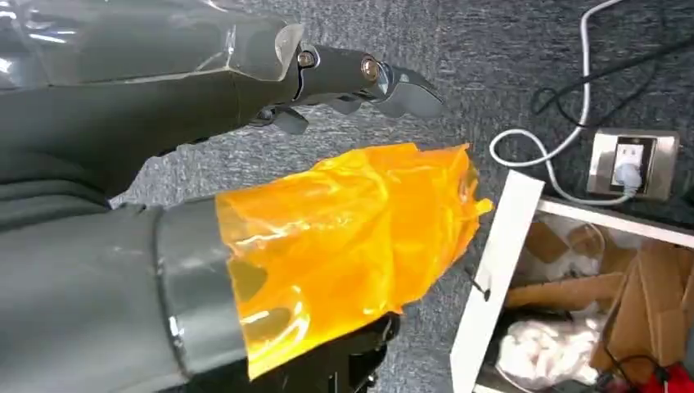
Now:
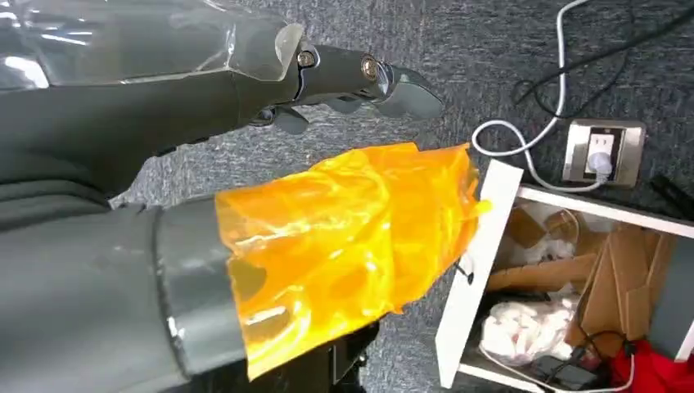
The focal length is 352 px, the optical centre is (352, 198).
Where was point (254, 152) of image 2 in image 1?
[266, 161]
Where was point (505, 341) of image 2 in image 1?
[524, 363]
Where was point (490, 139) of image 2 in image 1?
[509, 149]
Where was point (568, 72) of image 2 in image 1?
[593, 79]
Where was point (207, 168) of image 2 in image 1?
[220, 176]
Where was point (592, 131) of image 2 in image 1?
[620, 141]
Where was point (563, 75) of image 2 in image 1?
[587, 82]
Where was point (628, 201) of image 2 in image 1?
[659, 216]
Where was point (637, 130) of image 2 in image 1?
[670, 140]
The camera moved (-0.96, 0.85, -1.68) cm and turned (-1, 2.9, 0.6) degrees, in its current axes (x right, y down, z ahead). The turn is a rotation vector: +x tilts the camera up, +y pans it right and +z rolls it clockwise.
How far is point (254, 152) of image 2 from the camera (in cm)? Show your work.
Same point in image 1: (266, 161)
Lens distortion: small
With the camera's turn undone = (266, 161) rotated by (1, -2.9, -0.6) degrees = (246, 155)
Disparity in x = 246 - 254 = -8 px, too small to triangulate
Estimated depth ≈ 76.3 cm
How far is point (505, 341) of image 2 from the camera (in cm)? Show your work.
Same point in image 1: (524, 363)
Lens distortion: small
With the camera's turn undone = (524, 363) rotated by (1, -2.9, -0.6) degrees = (503, 350)
Disparity in y = 350 - 341 = 9 px, too small to triangulate
Estimated depth ≈ 60.6 cm
